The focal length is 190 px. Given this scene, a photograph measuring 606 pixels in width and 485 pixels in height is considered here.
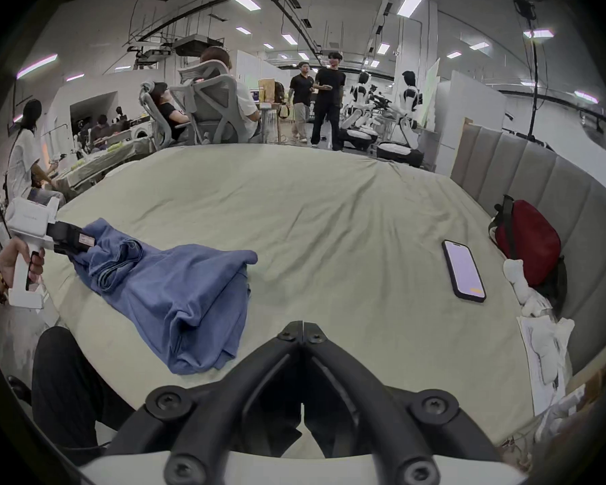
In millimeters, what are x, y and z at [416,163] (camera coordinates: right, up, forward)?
(1645, 1142, 2325)

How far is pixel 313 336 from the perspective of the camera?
9.0 centimetres

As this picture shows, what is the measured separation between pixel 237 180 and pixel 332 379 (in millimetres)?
583

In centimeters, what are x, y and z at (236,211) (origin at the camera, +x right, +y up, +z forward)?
(-14.9, 6.9, 41.0)

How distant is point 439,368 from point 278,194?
0.487 m

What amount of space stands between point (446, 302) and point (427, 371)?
0.128 meters

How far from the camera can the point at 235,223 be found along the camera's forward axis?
1.232 feet

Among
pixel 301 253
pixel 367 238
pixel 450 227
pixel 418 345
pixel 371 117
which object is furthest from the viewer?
pixel 371 117

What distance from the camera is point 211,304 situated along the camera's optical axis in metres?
0.203

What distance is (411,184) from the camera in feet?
2.094

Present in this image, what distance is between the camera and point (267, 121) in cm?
132.7

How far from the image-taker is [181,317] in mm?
170

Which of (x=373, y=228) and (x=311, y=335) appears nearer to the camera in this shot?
(x=311, y=335)

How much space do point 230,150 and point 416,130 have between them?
2.868 m

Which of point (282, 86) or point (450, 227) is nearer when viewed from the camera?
point (450, 227)

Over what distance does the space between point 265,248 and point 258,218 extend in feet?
0.322

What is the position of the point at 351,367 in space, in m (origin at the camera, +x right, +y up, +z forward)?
(0.019, -0.050, 0.065)

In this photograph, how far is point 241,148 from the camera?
923mm

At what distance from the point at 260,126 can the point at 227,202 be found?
114.2 cm

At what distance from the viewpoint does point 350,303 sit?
0.251 meters

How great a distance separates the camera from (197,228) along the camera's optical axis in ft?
1.165

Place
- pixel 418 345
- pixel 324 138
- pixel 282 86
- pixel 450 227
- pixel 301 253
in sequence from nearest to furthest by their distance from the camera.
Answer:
pixel 418 345
pixel 301 253
pixel 450 227
pixel 282 86
pixel 324 138

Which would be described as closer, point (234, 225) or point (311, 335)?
point (311, 335)
